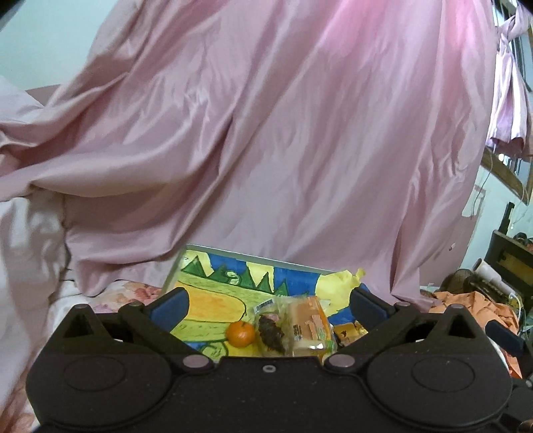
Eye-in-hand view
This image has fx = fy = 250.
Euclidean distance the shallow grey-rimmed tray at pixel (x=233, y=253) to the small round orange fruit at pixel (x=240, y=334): 19.4 cm.
